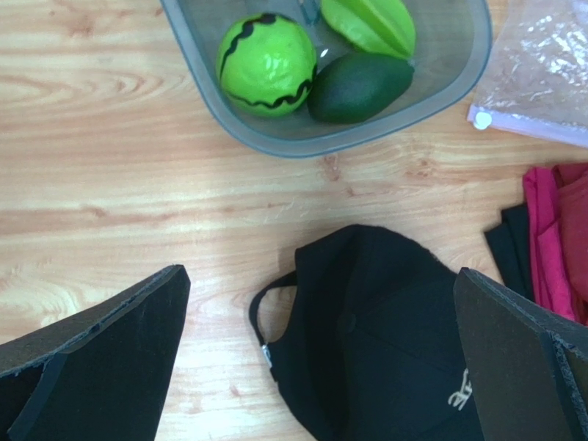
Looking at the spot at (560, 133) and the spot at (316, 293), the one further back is the spot at (560, 133).
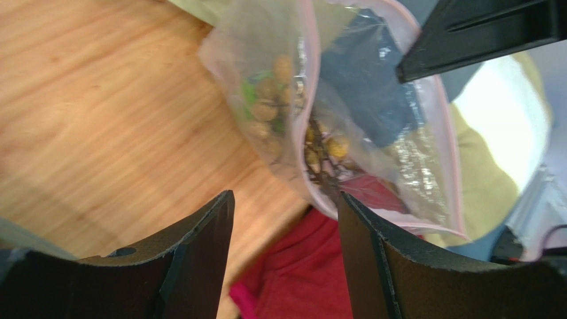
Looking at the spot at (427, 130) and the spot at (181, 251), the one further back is the spot at (427, 130).
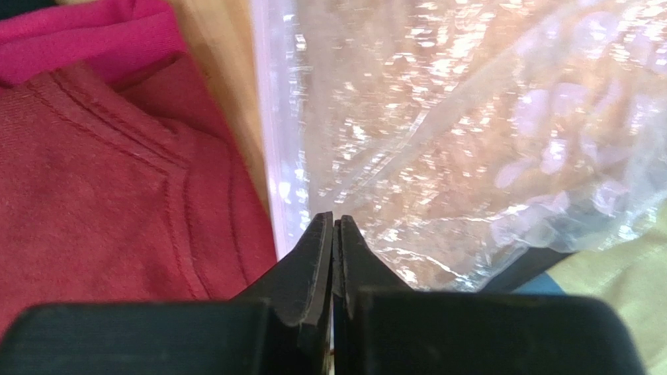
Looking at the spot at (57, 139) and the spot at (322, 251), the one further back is the spot at (57, 139).
